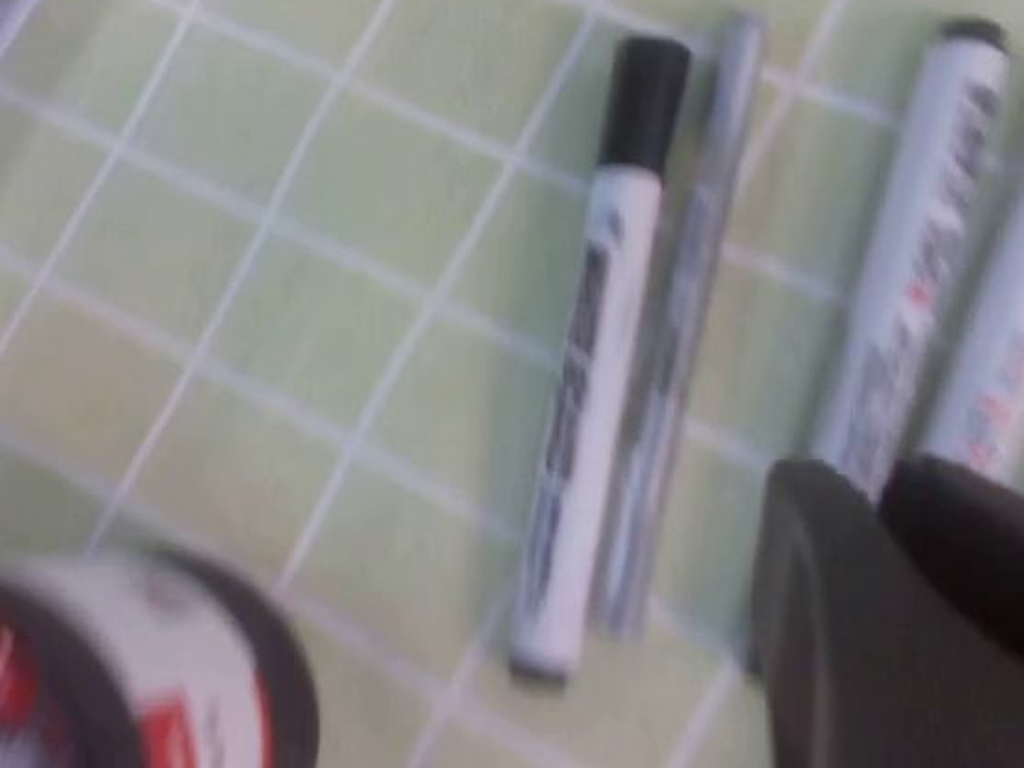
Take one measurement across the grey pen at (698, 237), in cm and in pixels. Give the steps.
True size ≈ 14.1 cm
Edges: (615, 633), (746, 13)
Size in the image = √((746 - 615)² + (633 - 13)²) = 634 px
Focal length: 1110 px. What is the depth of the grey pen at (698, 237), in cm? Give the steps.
Depth = focal length · true size / size in the image = 1110 · 14.1 / 634 = 24.7 cm
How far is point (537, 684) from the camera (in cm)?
24.2
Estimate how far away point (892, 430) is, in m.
0.222
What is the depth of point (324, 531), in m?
0.260
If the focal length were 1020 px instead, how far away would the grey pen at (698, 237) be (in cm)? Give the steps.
Depth = focal length · true size / size in the image = 1020 · 14.1 / 634 = 22.7 cm
